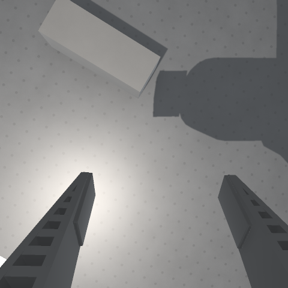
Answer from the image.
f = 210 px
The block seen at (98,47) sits 0.25 m from the camera.
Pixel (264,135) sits 0.32 m from the camera.
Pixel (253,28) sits 0.31 m from the camera.
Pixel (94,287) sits 0.31 m from the camera.
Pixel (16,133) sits 0.29 m from the camera.
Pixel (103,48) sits 0.25 m from the camera.
